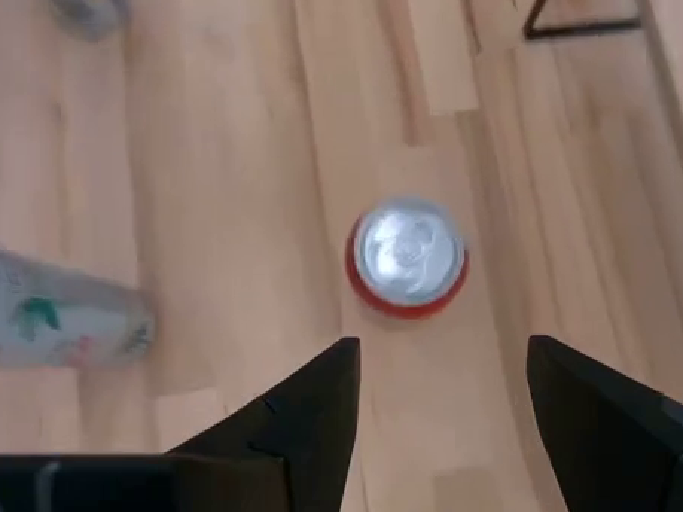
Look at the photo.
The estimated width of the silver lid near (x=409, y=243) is 5.4 cm.
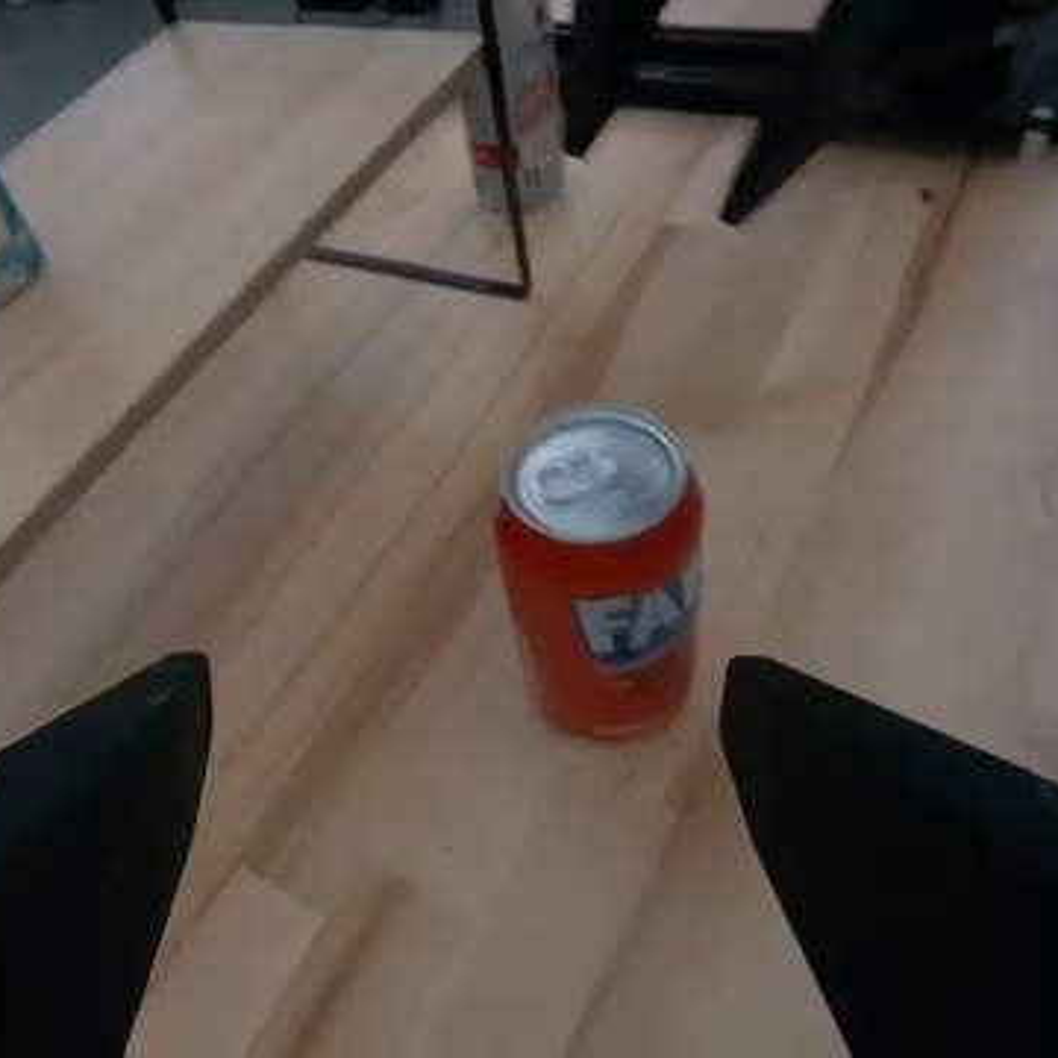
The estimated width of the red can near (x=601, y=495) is 5.9 cm.
